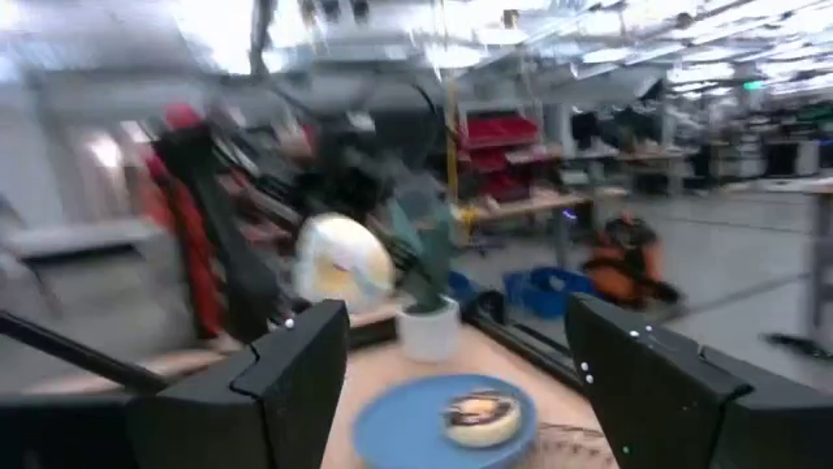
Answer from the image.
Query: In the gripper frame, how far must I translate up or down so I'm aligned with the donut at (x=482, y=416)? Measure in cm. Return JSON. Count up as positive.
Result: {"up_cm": -26.8}
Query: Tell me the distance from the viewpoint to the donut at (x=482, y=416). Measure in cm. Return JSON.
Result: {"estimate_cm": 43.2}
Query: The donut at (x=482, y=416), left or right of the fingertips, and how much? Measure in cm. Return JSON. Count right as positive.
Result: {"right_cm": 5.4}
